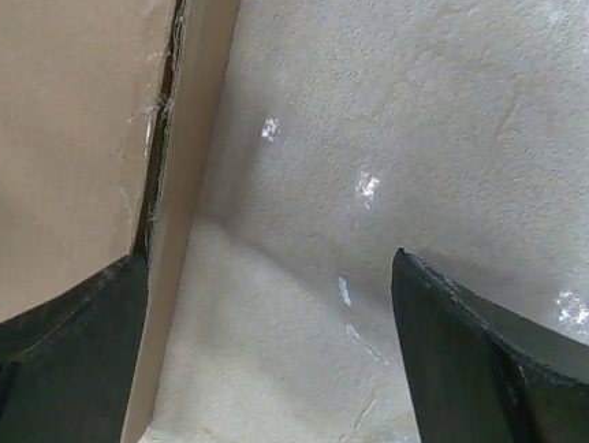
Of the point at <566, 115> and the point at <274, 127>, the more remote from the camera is the point at <274, 127>.
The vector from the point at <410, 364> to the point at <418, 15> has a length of three inches.
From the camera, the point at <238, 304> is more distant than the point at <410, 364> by two inches.
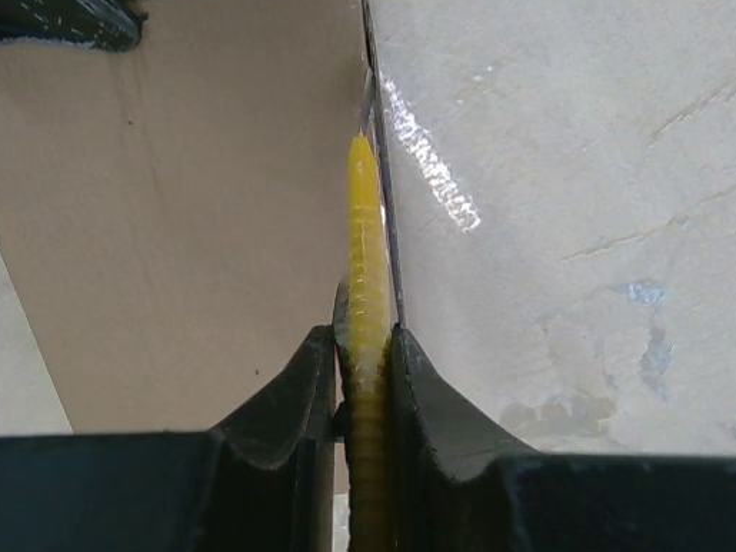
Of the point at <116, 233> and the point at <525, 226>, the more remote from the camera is the point at <525, 226>.
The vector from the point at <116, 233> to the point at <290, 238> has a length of two inches.
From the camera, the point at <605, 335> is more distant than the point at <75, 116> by three inches.
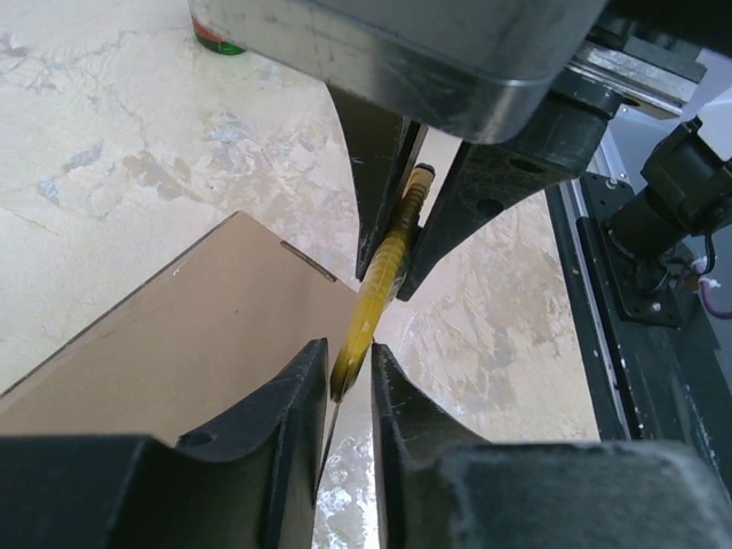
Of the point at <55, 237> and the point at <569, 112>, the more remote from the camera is the point at <55, 237>.
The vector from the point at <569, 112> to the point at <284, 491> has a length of three inches.
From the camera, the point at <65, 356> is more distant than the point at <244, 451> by seven inches.
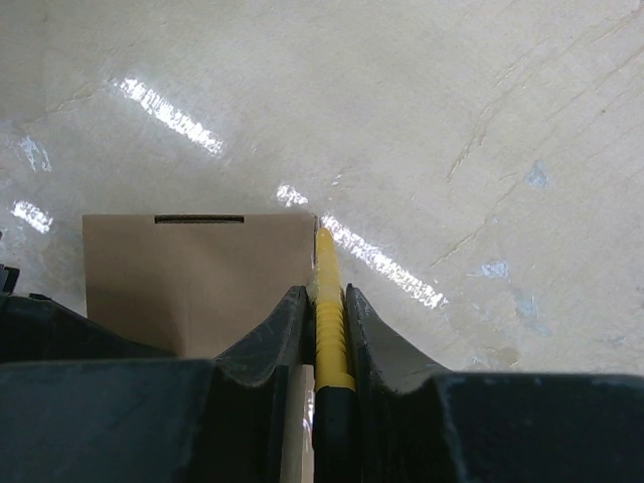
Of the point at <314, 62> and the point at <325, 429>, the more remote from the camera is the point at <314, 62>.
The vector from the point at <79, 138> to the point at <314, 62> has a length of six inches.
